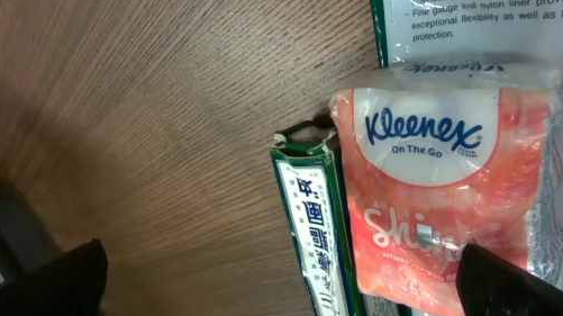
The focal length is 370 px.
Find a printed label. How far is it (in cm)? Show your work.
Location: (426, 133)
Opposite edges: (356, 137), (497, 137)
Size in the image = 497 - 356 = 141 px
True size ≈ 3.4 cm
Depth = focal length * true size / size in the image = 370 * 3.4 / 141 = 8.9 cm
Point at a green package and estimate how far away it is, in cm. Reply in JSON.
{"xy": [306, 149], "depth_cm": 12.7}
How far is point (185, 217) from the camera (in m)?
0.229
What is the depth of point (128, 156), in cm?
23.7
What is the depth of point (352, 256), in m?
0.134
